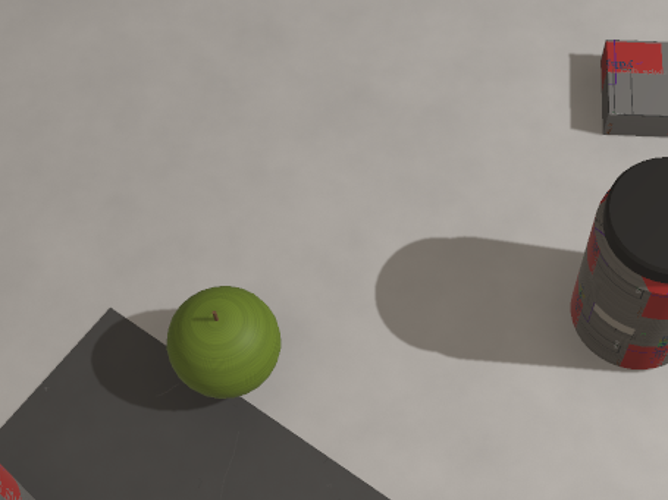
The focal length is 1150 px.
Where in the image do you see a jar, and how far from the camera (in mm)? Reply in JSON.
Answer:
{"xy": [655, 261], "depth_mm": 639}

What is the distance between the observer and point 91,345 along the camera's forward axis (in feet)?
2.562

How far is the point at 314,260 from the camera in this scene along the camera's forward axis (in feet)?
2.639

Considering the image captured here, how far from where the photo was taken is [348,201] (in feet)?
2.711

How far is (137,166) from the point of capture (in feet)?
2.788

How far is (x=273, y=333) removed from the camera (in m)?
0.726

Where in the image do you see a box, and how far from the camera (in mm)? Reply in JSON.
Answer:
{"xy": [664, 90], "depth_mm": 827}

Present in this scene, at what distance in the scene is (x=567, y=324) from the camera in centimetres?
77.0

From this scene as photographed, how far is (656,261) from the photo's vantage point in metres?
0.639

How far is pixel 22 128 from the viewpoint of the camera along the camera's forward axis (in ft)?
2.859
